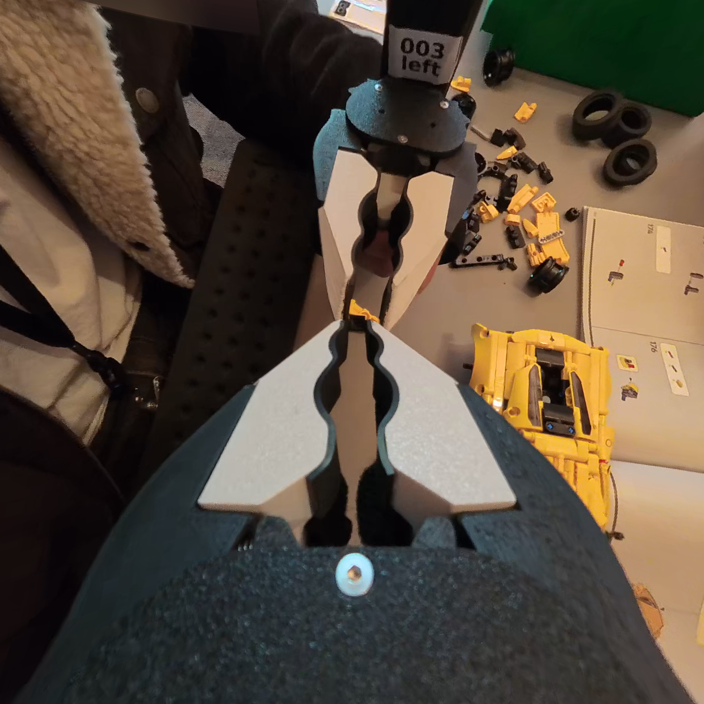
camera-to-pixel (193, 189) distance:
315 millimetres
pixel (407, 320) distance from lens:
314 millimetres
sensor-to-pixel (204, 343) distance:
282 millimetres
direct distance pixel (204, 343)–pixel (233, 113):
238 millimetres
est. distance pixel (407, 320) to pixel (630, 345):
223 millimetres
